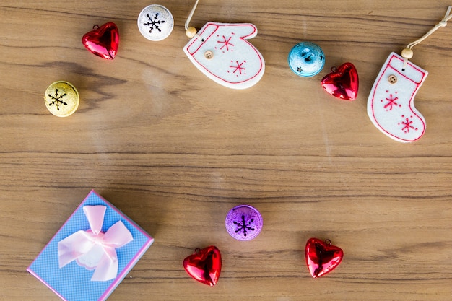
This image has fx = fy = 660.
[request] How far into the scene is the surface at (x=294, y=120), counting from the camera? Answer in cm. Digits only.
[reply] 73.1
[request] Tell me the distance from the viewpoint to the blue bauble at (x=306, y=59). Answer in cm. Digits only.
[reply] 70.6
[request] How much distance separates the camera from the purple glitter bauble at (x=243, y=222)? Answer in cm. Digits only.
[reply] 70.7
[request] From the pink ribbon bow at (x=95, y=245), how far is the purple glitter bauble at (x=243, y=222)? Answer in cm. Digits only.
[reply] 16.1
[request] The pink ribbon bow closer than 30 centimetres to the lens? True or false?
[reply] False.
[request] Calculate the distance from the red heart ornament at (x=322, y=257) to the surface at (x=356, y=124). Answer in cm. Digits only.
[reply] 15.0
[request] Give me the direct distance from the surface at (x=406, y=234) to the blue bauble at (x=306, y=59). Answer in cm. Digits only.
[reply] 22.1
